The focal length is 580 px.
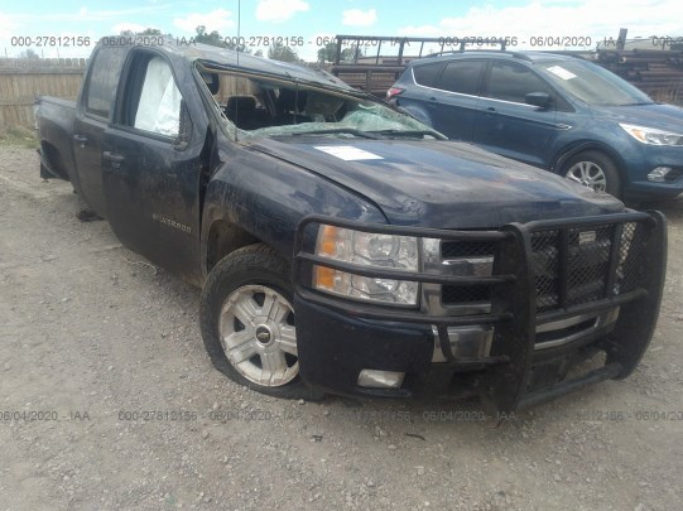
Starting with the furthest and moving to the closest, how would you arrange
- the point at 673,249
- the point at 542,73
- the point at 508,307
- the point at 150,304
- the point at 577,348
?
1. the point at 542,73
2. the point at 673,249
3. the point at 150,304
4. the point at 577,348
5. the point at 508,307

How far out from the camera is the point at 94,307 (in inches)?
156

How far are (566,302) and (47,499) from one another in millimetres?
2229

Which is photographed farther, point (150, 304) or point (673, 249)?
point (673, 249)

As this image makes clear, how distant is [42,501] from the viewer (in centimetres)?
220

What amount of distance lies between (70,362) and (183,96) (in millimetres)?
1659

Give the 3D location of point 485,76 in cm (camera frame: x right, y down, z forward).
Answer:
(179, -224, 728)

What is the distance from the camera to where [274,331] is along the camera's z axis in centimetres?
278

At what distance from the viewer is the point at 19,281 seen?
431 centimetres

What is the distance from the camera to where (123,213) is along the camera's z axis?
3.85 m

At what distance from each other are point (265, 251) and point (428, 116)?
5.56 meters

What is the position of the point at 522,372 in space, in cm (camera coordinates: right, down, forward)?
(71, 46, 228)

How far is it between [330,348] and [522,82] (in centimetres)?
555

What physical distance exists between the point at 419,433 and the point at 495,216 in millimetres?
1073

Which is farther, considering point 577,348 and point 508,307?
point 577,348

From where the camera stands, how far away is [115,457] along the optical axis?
246 centimetres

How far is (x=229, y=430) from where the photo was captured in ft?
8.77

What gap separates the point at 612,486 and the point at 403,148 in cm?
193

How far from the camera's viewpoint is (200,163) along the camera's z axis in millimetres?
3147

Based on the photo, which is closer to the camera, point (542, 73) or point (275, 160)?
point (275, 160)

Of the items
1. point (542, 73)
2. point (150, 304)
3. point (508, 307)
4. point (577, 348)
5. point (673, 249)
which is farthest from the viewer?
point (542, 73)

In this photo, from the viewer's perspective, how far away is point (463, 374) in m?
2.48

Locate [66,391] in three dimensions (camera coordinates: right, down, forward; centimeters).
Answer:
(-142, 70, 292)
